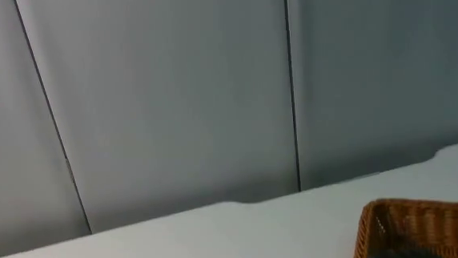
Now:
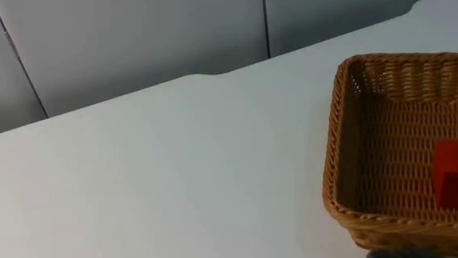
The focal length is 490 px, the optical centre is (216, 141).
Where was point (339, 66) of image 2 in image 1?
[364, 208]
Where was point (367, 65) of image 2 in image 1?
[390, 208]
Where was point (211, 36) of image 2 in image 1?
[246, 168]
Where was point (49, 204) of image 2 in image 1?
out of view
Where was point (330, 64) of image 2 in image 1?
[356, 202]
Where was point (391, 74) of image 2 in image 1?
[413, 218]
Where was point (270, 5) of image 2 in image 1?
[301, 144]
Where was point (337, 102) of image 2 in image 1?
[361, 241]
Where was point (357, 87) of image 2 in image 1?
[382, 228]
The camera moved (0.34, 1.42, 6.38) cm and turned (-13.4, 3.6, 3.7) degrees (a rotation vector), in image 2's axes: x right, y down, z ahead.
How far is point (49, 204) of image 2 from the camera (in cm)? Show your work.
Same point in image 1: out of view, so can't triangulate
Depth by eye ≈ 62.3 cm
